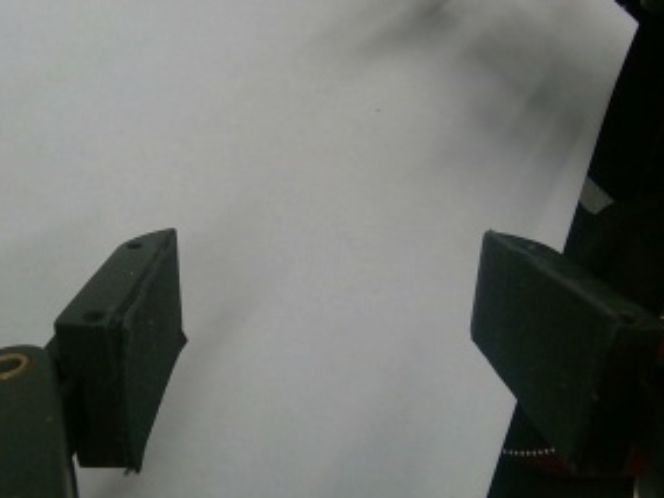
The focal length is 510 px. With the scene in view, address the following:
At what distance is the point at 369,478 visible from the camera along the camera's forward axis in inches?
6.12

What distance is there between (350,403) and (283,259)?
5.4cm

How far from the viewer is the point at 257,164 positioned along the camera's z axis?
7.59 inches

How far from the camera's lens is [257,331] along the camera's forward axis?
0.160 m

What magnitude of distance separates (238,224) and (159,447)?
0.257ft

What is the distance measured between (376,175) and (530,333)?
0.140 metres

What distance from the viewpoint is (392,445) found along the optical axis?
0.541 ft

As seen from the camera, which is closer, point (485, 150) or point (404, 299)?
point (404, 299)

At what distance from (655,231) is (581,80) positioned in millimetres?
138

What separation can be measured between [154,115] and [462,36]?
21.7 centimetres

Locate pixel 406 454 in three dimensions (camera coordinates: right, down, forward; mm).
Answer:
(24, 67, 166)

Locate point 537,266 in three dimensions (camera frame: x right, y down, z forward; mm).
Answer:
(35, 3, 90)

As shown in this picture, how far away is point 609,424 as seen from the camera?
7.6 cm

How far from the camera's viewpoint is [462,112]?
0.280 m

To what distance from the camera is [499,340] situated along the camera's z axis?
0.102 m

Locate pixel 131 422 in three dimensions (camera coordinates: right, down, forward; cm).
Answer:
(-3.0, 2.6, 7.2)

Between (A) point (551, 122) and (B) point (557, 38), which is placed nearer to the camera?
(A) point (551, 122)

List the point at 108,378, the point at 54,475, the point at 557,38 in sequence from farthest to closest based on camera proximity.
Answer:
the point at 557,38, the point at 108,378, the point at 54,475

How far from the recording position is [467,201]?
9.68 inches

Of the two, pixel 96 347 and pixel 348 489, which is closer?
pixel 96 347

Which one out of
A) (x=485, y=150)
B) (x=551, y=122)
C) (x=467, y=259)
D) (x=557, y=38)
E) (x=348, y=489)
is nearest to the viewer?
(x=348, y=489)

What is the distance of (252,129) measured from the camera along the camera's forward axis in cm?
20.0

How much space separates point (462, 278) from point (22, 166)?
17.0 cm
